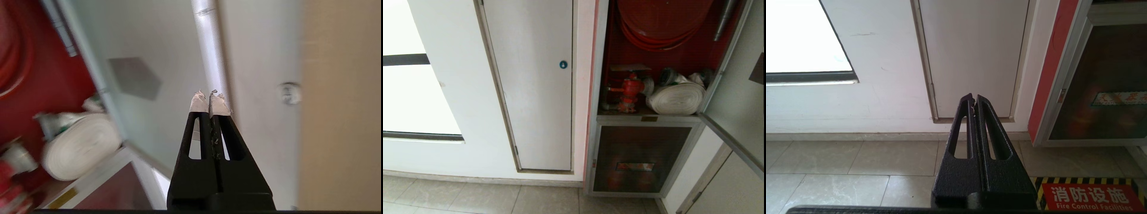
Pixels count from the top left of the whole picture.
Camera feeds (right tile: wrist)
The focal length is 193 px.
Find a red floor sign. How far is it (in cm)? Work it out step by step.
Pixel: (1090, 197)
Edges: (1042, 196), (1137, 197)
Span in the image = sqrt((1137 - 1042)^2 + (197 - 196)^2) = 95 px
Real span ≈ 52.7 cm
Distance from the camera = focal length * real span / span in the image = 193 * 52.7 / 95 = 107.1 cm
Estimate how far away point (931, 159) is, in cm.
137.2
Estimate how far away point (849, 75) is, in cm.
120.1
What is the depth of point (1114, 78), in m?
0.87
